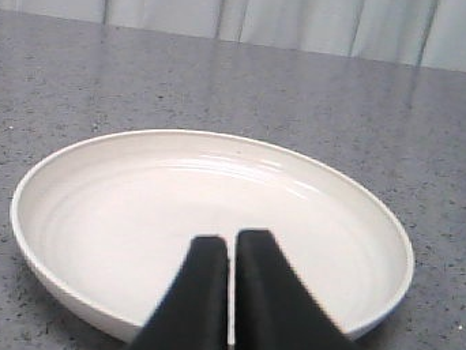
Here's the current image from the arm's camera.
Q: Dragging the round white plate at <108, 214> to the right in the image: away from the centre or toward the centre?
A: Toward the centre
Q: The round white plate at <108, 214> never gets reached by a sideways scan starting at the image centre if the scan goes which way, left or right?
A: Right
